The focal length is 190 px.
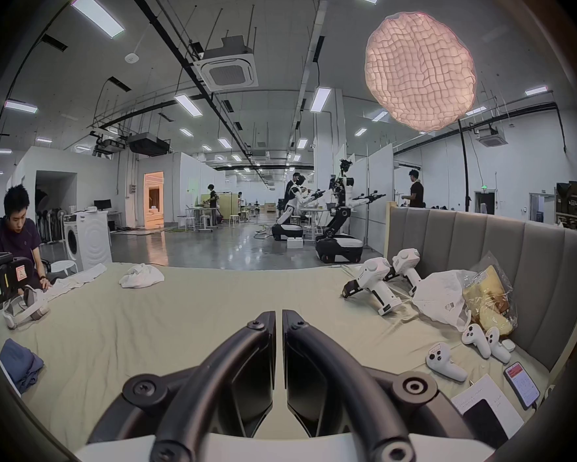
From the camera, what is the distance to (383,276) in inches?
24.24

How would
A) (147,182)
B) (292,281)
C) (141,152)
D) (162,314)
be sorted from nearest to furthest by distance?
(162,314)
(292,281)
(141,152)
(147,182)

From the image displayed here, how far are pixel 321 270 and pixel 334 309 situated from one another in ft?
1.37

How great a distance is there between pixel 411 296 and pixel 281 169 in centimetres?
714.8

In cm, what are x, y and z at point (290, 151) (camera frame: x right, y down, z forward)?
(9.3, -322.7, 712.0)

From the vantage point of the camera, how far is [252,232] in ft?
17.35

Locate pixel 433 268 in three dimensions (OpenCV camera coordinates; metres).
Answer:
(0.638, 0.163, 0.652)

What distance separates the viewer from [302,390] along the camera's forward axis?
0.219ft

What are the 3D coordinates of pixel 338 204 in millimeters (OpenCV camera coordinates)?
(751, -407, 2744)

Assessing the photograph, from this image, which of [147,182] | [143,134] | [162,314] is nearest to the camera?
[162,314]

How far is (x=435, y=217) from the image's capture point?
2.171 ft

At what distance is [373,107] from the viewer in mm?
5699

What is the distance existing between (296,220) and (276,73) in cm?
447.0

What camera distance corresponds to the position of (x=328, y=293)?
2.424ft

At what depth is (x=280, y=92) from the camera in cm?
528.9

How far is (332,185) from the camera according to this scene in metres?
2.74

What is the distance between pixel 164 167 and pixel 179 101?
3.57 metres

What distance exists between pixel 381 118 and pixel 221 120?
5925 mm

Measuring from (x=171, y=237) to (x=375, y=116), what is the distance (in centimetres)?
815.9

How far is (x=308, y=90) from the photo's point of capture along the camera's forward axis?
5.18 m

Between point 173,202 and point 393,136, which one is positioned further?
point 393,136

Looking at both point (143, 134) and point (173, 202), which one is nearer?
point (143, 134)

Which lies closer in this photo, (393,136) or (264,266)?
(264,266)
